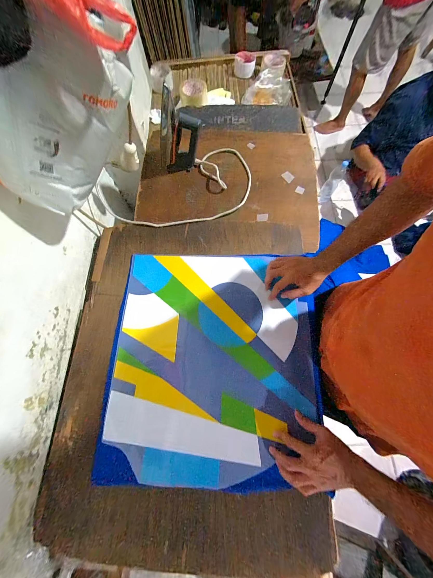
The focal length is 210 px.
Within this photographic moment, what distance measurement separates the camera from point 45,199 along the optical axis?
38.7 cm

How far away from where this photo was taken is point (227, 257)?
1.935 feet

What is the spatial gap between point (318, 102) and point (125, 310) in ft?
8.082

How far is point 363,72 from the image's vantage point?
136.9cm

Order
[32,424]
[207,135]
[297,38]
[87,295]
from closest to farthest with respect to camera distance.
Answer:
[32,424] → [87,295] → [207,135] → [297,38]

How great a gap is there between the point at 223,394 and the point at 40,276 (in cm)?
51.6

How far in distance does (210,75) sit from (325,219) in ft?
3.689

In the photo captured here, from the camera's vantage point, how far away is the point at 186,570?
399mm

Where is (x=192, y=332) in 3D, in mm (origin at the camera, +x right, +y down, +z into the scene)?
(-63, 113, 542)

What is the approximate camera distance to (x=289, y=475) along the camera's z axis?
1.322ft

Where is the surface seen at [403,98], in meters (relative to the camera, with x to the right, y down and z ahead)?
(1.063, -1.084, 1.178)

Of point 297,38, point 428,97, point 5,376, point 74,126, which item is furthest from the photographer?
point 297,38

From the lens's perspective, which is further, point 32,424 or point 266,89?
point 266,89

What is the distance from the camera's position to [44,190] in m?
0.373

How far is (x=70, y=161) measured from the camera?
0.350 meters

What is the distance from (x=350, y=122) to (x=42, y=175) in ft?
7.919

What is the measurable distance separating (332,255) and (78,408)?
27.60 inches

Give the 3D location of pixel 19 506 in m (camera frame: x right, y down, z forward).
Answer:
(-0.401, 0.441, 0.420)

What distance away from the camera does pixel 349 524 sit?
1043mm

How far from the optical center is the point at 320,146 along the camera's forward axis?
1.869 m

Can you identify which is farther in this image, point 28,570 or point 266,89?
point 266,89

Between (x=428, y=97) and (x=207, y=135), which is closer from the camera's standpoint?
(x=207, y=135)

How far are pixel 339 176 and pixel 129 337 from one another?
167.9 centimetres
